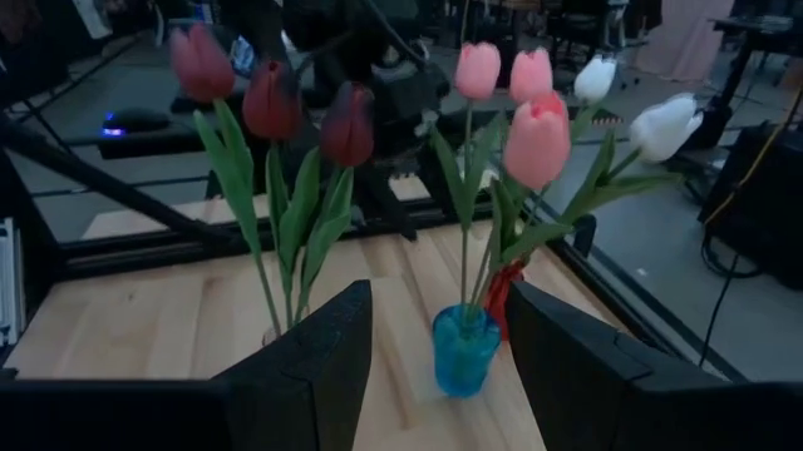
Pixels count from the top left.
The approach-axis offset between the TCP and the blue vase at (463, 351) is 9.0 inches.
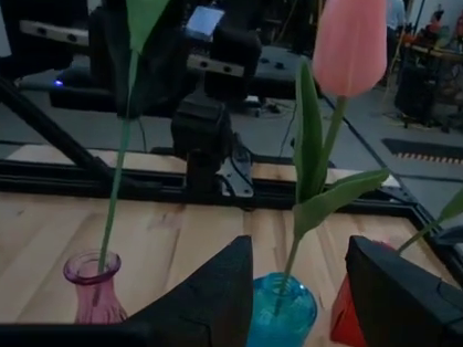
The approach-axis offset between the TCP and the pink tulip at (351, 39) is 1.6 inches.
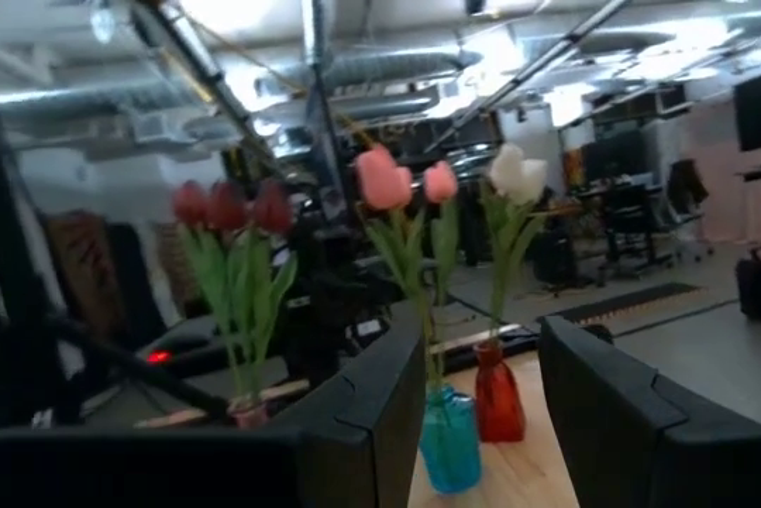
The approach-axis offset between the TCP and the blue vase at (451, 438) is 10.0 inches.
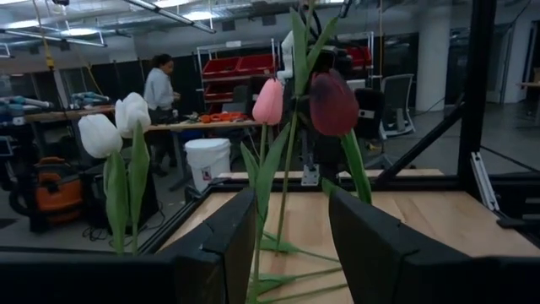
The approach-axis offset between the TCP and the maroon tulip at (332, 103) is 3.3 inches.
